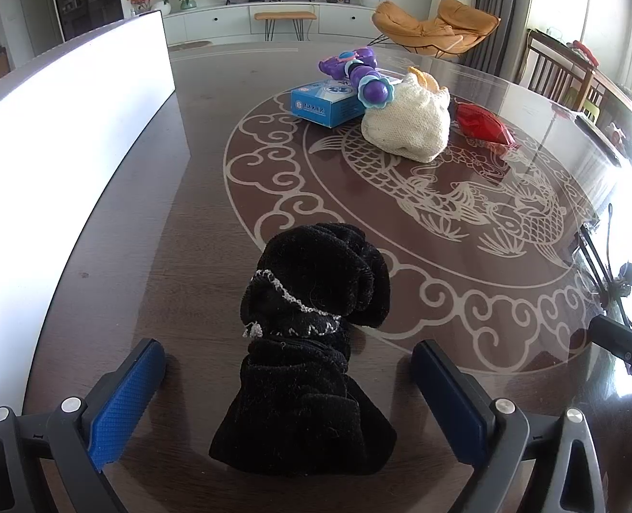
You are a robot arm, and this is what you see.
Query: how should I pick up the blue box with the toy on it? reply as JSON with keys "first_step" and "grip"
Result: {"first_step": "move the toy off the top", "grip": "light squeeze on opposite sides so it doesn't crush"}
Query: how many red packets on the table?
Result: just one
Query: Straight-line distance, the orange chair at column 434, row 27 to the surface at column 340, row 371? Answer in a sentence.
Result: It's about 2.034 metres.
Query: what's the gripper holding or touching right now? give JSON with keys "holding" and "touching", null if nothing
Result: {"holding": null, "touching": null}
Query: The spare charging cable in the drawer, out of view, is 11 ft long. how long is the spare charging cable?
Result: 11 ft
